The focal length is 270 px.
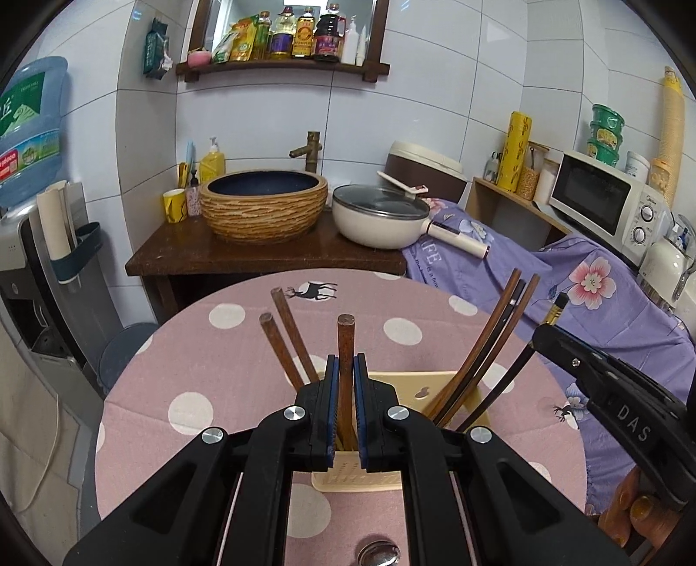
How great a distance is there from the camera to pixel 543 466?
0.254 m

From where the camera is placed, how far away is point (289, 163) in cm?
92.4

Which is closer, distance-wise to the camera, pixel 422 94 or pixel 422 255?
pixel 422 255

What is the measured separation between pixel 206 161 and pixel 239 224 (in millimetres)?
419

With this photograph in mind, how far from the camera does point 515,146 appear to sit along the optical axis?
0.819 metres

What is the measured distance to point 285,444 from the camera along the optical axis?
0.065 metres

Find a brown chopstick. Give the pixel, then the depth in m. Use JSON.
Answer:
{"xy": [346, 343], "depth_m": 0.124}

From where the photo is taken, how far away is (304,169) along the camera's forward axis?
947mm

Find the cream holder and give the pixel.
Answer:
[391, 381]

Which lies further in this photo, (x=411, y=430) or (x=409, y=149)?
(x=409, y=149)

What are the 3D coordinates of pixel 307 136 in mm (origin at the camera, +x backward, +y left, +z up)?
(-804, 140, 540)

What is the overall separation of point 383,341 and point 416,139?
0.891 m

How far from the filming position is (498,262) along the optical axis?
0.683m

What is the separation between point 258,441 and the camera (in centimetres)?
6.4

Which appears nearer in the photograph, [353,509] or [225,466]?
[225,466]

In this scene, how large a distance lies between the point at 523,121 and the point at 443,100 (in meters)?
0.346

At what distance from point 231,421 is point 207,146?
3.158 ft

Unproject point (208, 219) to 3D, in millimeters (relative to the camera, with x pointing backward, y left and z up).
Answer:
(-631, 376, 198)

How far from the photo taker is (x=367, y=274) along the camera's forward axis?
0.622 meters
